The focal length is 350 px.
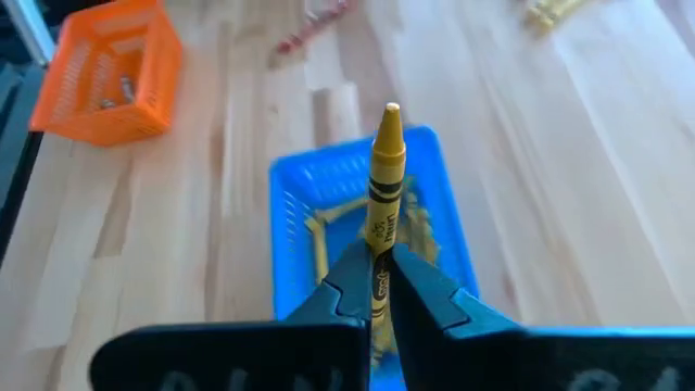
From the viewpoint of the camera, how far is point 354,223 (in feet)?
0.903

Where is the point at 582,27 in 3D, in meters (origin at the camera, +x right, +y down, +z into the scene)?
(0.202, -0.148, 0.308)

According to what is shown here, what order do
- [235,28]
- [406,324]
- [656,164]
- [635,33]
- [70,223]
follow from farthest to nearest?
[235,28], [70,223], [635,33], [656,164], [406,324]

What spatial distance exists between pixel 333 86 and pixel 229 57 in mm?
134

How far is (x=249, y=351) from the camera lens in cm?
3.6

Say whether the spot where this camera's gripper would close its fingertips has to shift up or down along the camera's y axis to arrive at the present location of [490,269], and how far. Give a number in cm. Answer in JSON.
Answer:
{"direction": "down", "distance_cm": 3.3}

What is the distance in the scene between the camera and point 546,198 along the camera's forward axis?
0.256 meters

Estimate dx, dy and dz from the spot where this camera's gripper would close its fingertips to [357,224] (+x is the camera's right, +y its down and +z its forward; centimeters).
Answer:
(-0.7, 0.4, 16.6)

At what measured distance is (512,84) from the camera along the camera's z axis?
0.300m

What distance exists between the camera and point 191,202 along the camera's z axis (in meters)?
0.319

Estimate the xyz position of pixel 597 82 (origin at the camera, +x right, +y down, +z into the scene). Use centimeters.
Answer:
(19.9, -9.2, 28.4)

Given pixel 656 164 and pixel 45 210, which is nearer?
pixel 656 164

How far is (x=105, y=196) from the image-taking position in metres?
0.342

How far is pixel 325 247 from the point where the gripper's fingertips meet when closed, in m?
0.165

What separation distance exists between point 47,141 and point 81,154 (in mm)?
60

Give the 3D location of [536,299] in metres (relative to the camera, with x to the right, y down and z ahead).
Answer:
(0.122, 0.069, 0.232)

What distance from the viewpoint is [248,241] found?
0.292m

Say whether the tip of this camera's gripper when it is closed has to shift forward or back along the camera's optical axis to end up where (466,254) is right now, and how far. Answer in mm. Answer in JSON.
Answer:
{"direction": "forward", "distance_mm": 88}

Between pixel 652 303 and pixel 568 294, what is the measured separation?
47 millimetres

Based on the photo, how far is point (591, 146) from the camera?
26.5 cm

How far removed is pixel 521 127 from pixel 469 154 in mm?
48

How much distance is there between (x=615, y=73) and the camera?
0.284 metres

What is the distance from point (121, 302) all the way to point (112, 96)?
23.5 centimetres

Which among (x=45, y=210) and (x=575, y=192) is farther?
(x=45, y=210)

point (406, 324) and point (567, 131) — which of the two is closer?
point (406, 324)

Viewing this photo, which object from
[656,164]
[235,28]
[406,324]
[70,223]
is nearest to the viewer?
[406,324]

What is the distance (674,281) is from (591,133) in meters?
0.115
